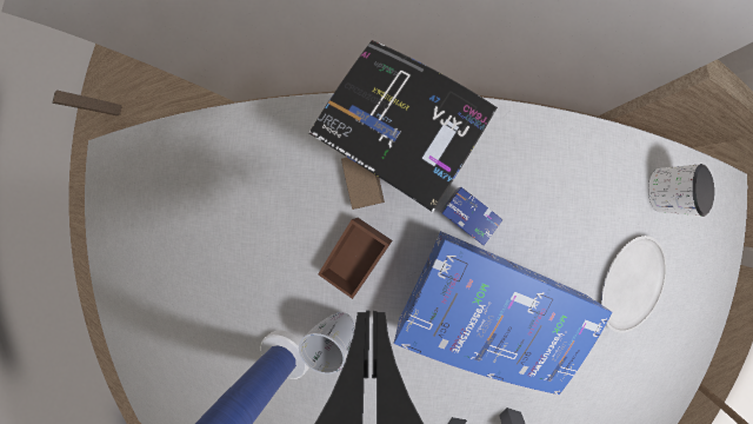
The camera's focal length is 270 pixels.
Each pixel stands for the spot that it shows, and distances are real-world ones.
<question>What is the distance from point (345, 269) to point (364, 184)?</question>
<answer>12.3 cm</answer>
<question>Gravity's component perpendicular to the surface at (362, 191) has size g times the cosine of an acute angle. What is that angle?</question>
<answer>0 deg</answer>
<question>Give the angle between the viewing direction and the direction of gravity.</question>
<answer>10 deg</answer>
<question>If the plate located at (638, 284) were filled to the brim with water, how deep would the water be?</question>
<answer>1.1 cm</answer>
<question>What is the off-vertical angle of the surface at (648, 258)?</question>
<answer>89 deg</answer>
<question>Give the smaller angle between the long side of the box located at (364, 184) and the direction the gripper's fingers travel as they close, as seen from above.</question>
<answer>76 deg</answer>
